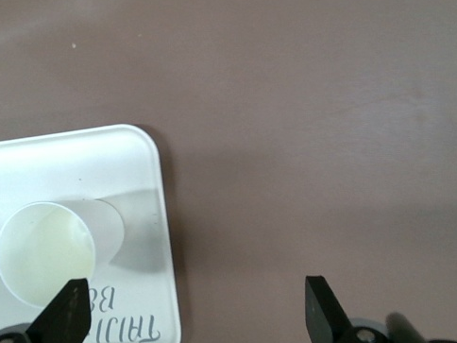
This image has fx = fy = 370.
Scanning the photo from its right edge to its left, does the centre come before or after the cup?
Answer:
before
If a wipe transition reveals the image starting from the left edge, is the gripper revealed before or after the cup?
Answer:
after
